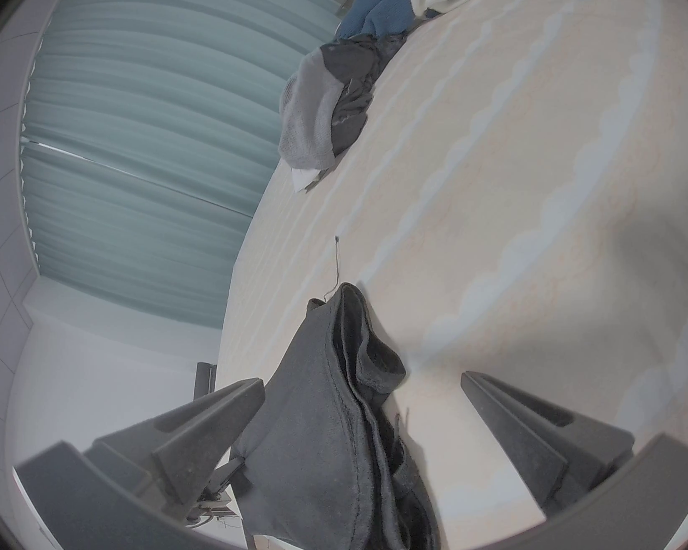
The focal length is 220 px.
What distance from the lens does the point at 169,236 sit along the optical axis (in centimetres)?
154.0

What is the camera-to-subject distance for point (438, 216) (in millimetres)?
124

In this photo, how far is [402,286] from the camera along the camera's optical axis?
0.135 meters

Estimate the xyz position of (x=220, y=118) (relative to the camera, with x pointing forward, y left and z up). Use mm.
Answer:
(1094, 810, 999)

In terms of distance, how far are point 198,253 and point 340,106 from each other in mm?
1959

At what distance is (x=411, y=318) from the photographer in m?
0.122

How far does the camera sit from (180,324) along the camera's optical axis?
220.2cm

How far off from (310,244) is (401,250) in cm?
16.6

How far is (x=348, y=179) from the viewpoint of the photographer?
0.810 ft

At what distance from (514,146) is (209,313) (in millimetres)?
2781

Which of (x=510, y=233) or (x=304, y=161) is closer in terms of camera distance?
(x=510, y=233)

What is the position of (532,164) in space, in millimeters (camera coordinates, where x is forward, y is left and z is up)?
(77, -93, 55)

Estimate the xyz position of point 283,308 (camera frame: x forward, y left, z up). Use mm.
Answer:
(313, 89, -50)

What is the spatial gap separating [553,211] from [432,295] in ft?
0.243

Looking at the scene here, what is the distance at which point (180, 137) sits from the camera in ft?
3.565

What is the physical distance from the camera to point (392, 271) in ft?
0.479

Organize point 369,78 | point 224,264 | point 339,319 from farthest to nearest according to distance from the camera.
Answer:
point 224,264
point 369,78
point 339,319

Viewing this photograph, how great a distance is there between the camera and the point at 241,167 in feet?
4.459

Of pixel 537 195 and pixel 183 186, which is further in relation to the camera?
pixel 183 186

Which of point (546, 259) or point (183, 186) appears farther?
point (183, 186)

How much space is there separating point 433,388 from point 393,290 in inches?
2.59

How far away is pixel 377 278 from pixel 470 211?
78 millimetres

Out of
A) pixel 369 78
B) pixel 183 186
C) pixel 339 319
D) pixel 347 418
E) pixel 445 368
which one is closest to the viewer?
pixel 445 368
